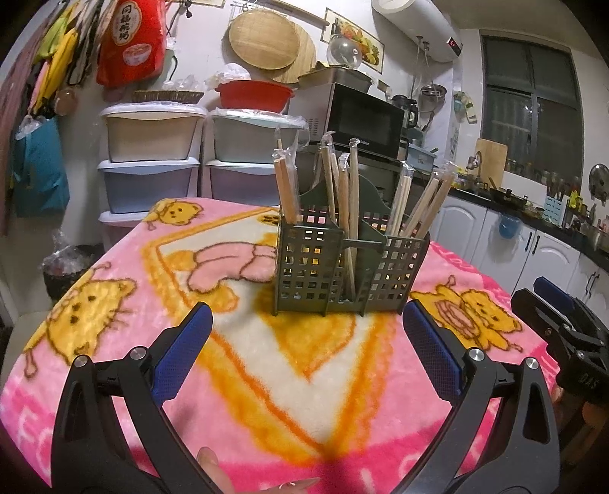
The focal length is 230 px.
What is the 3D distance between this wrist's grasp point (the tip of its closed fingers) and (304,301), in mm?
137

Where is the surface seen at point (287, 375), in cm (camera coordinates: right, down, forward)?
(-1.4, 11.6, 18.1)

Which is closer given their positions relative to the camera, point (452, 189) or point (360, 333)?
point (360, 333)

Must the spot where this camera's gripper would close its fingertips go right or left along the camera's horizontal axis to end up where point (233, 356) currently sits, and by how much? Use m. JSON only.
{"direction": "left", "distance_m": 0.064}

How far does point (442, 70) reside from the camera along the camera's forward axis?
4.717 feet

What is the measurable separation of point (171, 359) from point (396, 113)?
3.787 ft

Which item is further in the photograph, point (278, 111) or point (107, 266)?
point (278, 111)

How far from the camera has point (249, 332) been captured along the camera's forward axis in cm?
22.3

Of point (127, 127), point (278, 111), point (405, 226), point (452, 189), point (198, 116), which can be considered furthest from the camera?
point (452, 189)

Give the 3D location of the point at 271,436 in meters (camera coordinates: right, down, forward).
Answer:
(-0.023, 0.138, 0.123)

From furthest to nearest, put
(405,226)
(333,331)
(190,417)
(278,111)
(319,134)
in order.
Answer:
(319,134), (278,111), (405,226), (333,331), (190,417)

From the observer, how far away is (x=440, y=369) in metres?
0.07

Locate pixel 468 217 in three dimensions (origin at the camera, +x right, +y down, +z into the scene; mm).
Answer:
(1172, -172, 1368)

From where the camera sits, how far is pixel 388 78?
1.37 metres

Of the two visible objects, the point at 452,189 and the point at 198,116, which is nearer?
the point at 198,116

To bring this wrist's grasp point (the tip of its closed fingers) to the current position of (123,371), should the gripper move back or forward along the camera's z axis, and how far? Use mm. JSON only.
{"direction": "back", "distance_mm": 80}

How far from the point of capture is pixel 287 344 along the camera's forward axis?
0.713 feet

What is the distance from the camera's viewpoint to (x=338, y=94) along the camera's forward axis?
2.591 ft

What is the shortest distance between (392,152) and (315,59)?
0.68 meters

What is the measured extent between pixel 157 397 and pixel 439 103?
7.602 ft

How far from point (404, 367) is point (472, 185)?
6.643ft

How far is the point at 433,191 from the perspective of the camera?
253 mm

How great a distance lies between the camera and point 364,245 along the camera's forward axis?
0.799ft

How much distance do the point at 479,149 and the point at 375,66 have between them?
47.31 inches

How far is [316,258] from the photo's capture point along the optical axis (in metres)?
0.24

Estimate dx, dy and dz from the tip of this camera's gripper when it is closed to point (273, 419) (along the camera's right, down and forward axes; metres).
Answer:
(-0.023, 0.097, 0.006)

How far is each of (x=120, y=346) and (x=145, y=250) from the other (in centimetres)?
21.6
